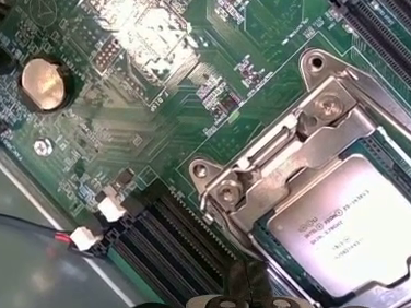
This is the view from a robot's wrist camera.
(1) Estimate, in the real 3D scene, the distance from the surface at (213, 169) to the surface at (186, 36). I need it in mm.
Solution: 49 mm
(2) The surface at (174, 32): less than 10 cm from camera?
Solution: no
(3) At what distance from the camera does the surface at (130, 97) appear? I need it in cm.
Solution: 16.3 cm
